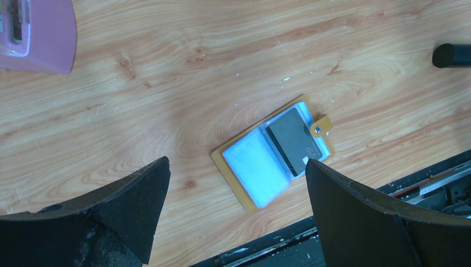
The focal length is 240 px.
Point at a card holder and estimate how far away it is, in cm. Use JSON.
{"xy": [256, 161], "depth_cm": 32.5}
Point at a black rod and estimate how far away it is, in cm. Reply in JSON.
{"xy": [451, 56], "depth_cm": 34.9}
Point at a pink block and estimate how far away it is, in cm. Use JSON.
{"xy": [39, 35], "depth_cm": 21.6}
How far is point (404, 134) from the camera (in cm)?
38.6
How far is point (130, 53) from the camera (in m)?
0.294
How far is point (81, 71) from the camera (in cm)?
28.6
